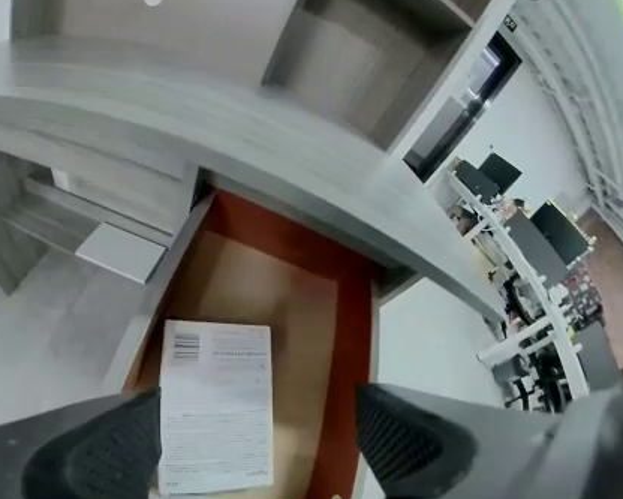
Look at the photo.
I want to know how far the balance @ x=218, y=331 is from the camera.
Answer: I can't tell, because I don't see any balance.
Can you see the desk drawer? (yes/no)
Answer: Yes
Which is nearer to us in this shot, the surface at x=333, y=477 or the surface at x=289, y=295?
Answer: Looks like the surface at x=333, y=477.
Where in the image can you see a white printed sheet?
Answer: x=217, y=406
